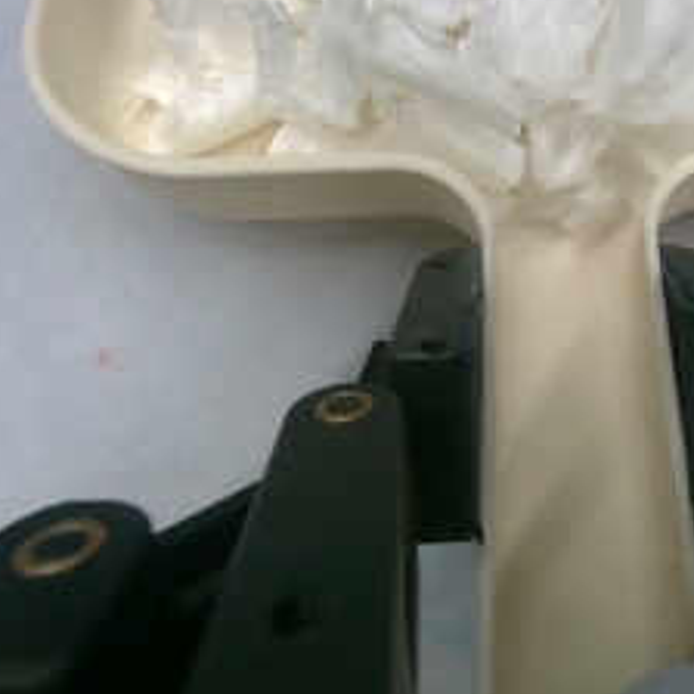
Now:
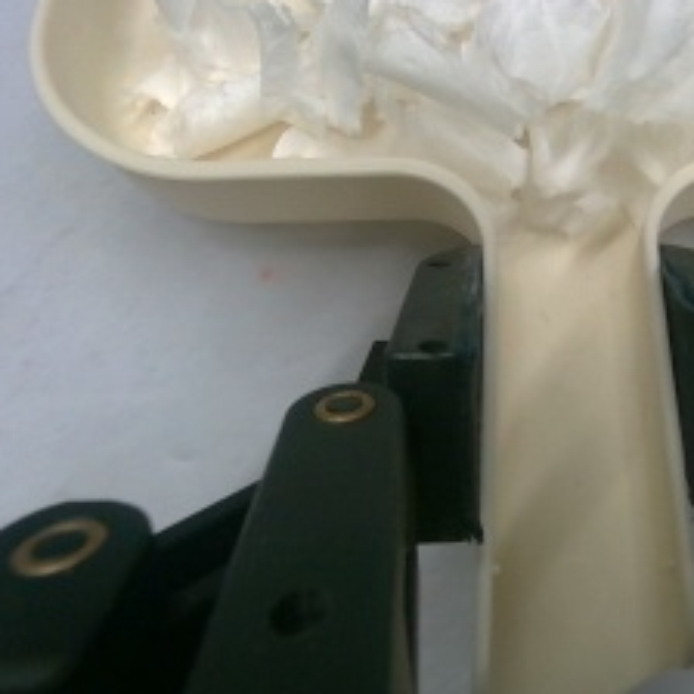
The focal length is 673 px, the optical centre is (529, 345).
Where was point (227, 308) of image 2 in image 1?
[70, 392]
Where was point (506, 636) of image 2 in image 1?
moved
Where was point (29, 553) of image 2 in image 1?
on the gripper
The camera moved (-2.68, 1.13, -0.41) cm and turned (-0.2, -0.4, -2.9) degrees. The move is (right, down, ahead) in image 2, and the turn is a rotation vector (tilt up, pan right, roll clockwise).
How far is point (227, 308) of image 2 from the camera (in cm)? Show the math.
Match in image 1: (70, 392)
Lens distortion: small
Without the rotation = (70, 392) rotated by (0.2, 0.4, 2.9) degrees = (75, 366)
Shift in x = 75 − 227 = -152 px
Pixels from centre = 75 − 529 = -454 px
Depth = (focal length × move right − pixels from centre × move ahead) ÷ shift = (673 × (-2.68) − (-454) × (-0.41)) ÷ (-152) = (-1803.64 − 186.14) ÷ (-152) = -1989.78 ÷ (-152) = 13.1 cm
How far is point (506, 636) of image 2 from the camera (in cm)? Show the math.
Match in image 1: it moved, so can't triangulate
Depth by eye ≈ 8.7 cm
